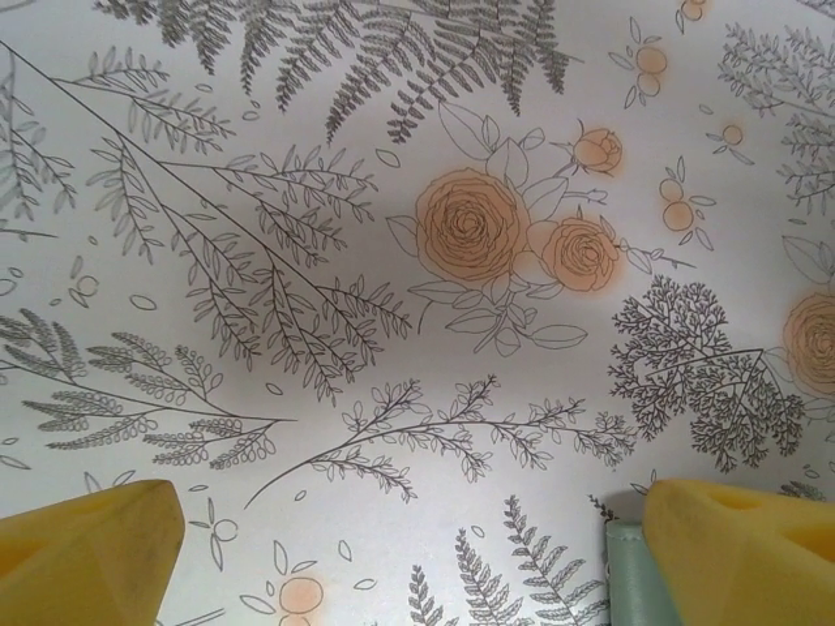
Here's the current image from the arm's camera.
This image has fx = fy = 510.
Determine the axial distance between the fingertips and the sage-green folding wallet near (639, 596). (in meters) The fingertips would come level with the sage-green folding wallet near (639, 596) after a forward move of 0.036 m.
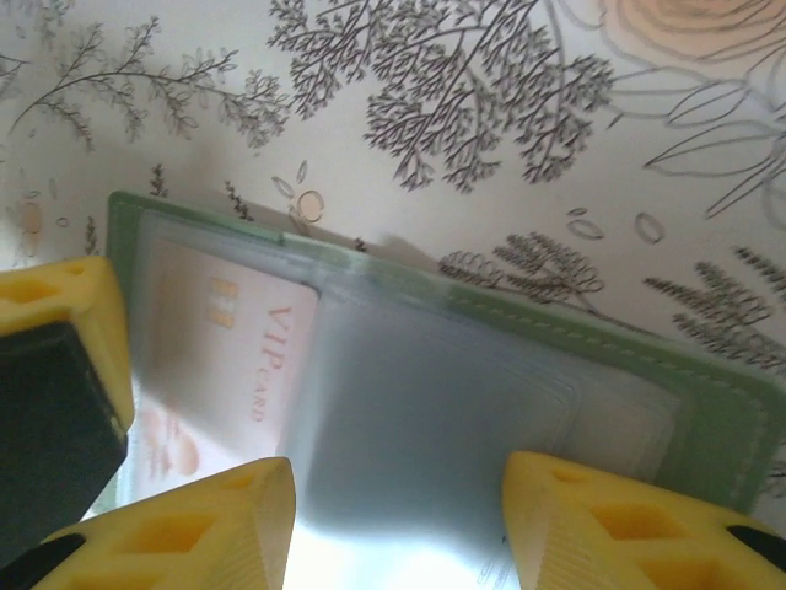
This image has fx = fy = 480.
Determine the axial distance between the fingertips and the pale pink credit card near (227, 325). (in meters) The fingertips would come level with the pale pink credit card near (227, 325) after a forward move of 0.035 m.
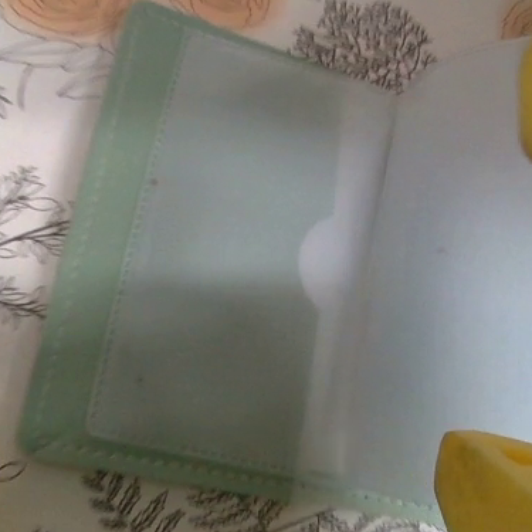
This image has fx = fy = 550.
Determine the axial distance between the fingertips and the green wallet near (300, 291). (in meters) The fingertips would come level with the green wallet near (300, 291) after a forward move of 0.045 m.
